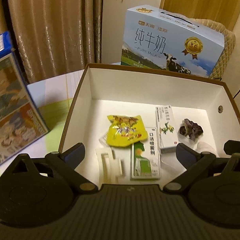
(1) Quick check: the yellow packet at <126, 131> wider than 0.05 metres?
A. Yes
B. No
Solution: A
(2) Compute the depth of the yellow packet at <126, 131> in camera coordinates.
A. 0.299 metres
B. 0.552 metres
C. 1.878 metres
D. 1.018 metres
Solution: A
